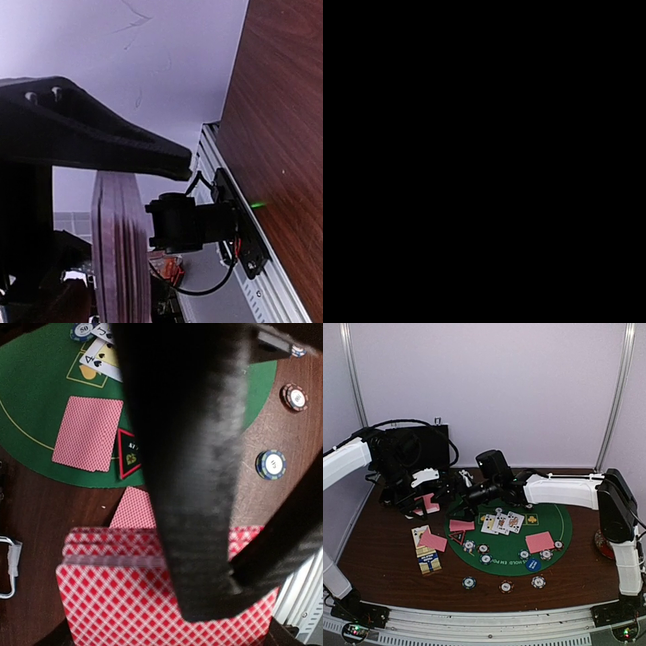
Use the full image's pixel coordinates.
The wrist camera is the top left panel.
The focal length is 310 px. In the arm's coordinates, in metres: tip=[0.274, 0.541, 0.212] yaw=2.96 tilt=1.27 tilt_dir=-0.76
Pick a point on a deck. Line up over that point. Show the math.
Deck: at (120, 266)
Spot straight below the gripper: (210, 302)
Offset right in the picture ≈ 0.011 m, ignoring height (the point only appears left of the landing spot because of the viewpoint)
Offset up in the picture ≈ 0.017 m
Picture right, in the arm's axes = (cos(yaw), sin(yaw)) = (cos(2.96), sin(2.96)) = (-0.984, 0.181)
Picture up, in the arm's axes = (-sin(yaw), cos(yaw)) = (-0.181, -0.984)
Move = offset right · picture right + offset up · picture up = 0.011 · (-0.984, 0.181) + 0.017 · (-0.181, -0.984) = (-0.014, -0.015) m
Goal = tip + move = (0.274, 0.541) + (-0.014, -0.015) = (0.260, 0.526) m
Length of the move = √((-0.014)² + (-0.015)²) = 0.021 m
Lined up to begin with (within 0.02 m)? 0.021 ≥ 0.02, so no
